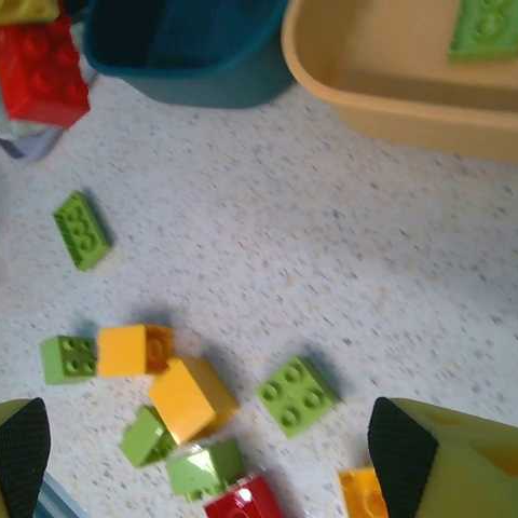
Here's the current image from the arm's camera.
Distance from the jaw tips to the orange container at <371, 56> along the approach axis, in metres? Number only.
0.216
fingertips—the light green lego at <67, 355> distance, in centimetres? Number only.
23.2
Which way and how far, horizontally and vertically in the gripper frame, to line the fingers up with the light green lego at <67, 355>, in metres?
left 0.099, then down 0.120
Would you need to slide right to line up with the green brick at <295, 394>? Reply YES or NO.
YES.
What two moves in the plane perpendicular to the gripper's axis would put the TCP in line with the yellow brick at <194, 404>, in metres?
left 0.006, then down 0.104
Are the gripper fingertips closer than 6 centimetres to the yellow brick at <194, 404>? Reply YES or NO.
NO.
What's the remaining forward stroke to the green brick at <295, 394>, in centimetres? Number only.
10.1
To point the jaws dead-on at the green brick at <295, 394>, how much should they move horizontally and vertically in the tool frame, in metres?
right 0.047, then down 0.088
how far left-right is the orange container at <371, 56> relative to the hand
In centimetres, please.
right 10.0
